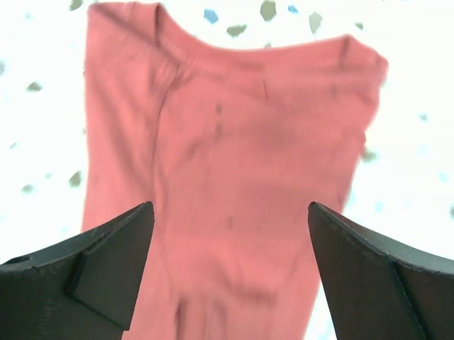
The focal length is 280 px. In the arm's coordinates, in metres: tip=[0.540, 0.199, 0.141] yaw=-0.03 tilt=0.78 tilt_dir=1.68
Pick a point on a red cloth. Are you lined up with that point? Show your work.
Red cloth: at (232, 138)
Where the gripper would land, going straight down: (248, 180)
Gap right in the image ≈ -0.015 m
Gap up in the image ≈ 0.040 m
Image right, in the arm's axes = (cos(yaw), sin(yaw)) = (cos(-0.03), sin(-0.03)) = (1.000, -0.030)
Image up, in the arm's axes = (-sin(yaw), cos(yaw)) = (0.030, 1.000)
Move = gap right × image right + gap up × image up = -0.015 × (1.000, -0.030) + 0.040 × (0.030, 1.000) = (-0.014, 0.040) m
New position = tip + move = (0.540, 0.199) + (-0.014, 0.040) = (0.526, 0.239) m
Distance to move = √((-0.014)² + 0.040²) = 0.042 m
Lined up (within 0.02 m)? 0.042 ≥ 0.02, so no
